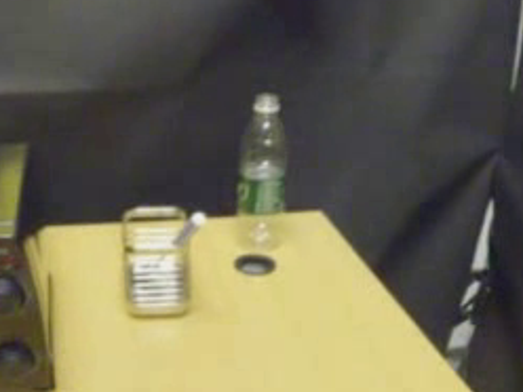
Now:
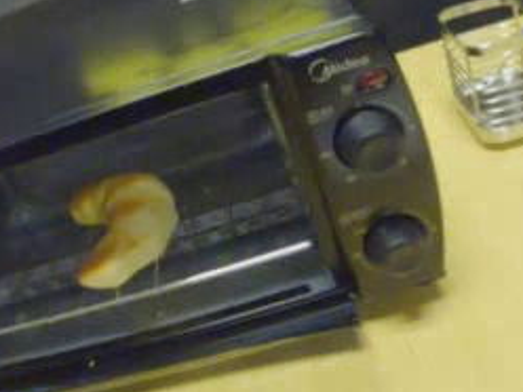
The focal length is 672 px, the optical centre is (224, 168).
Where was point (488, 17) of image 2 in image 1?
[169, 220]
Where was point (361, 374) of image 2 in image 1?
out of view
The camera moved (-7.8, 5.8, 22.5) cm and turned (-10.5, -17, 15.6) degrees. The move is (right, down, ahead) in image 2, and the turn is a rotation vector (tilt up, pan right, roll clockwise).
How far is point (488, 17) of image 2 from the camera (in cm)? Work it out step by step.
In image 1: (169, 220)
Lens distortion: too large to triangulate
Estimated depth ≈ 56.4 cm
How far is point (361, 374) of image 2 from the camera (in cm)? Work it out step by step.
In image 1: out of view, so can't triangulate
Estimated depth ≈ 38.5 cm
